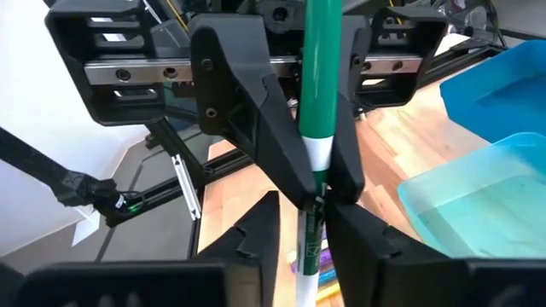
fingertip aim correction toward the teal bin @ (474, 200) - right 10 in and down 5 in
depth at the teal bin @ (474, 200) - 15 in
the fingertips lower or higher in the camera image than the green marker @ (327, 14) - lower
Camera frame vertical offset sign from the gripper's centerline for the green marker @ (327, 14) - up
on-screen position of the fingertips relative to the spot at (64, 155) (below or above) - below
